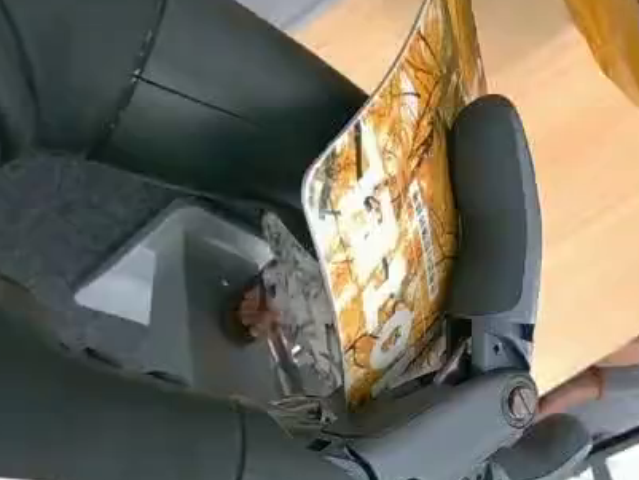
front-most of pixel (249, 330), pixel (617, 120): Pixel (617, 120).
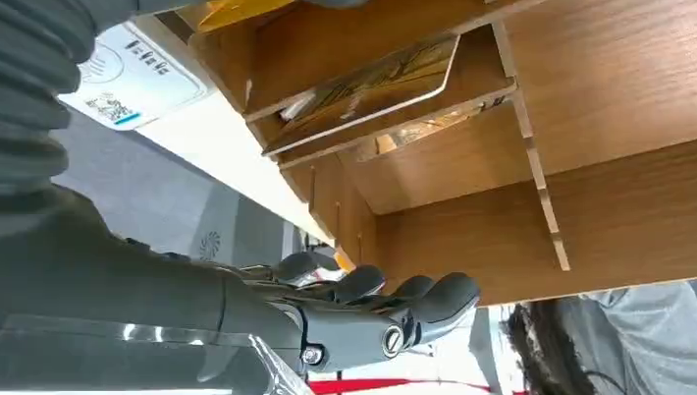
front-most of the card at (365, 94), pixel (202, 84): The card at (365, 94).
